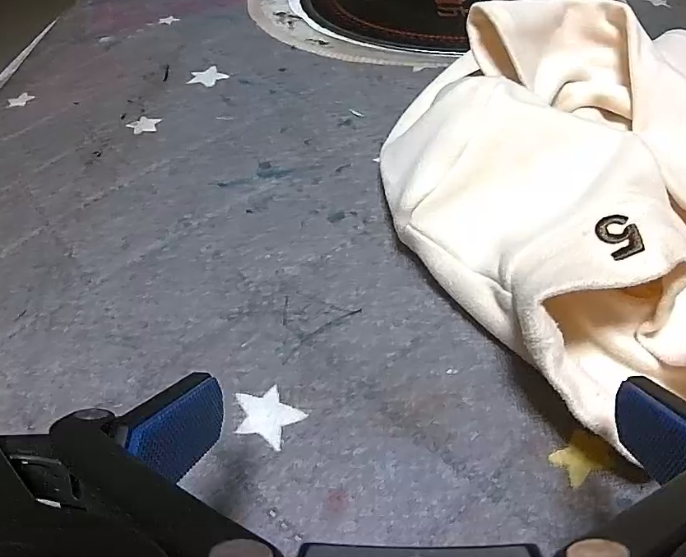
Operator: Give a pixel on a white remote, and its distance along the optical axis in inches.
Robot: not in this picture
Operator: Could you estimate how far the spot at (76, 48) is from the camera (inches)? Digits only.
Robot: 16.5
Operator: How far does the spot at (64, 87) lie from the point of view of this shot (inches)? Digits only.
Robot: 14.8
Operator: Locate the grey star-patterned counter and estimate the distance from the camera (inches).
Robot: (104, 211), 11.1 in
